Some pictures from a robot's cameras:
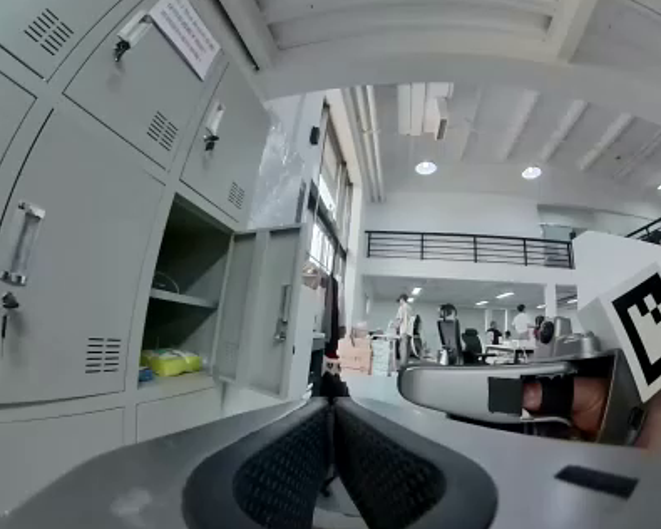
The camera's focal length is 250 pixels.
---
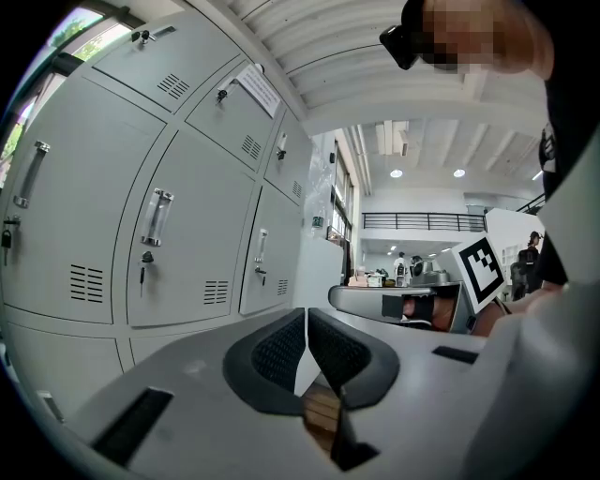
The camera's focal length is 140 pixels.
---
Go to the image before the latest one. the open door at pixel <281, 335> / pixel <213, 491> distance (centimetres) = 52.8
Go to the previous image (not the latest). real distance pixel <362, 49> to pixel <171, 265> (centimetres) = 164.0
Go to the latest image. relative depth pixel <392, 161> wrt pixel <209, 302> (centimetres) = 426.7
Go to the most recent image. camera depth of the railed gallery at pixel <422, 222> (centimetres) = 490.7
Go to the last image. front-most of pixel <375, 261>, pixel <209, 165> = pixel <209, 165>
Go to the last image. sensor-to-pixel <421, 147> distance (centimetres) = 355.5
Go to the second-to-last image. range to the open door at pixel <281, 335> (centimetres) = 54.8
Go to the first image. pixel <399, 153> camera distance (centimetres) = 584.2
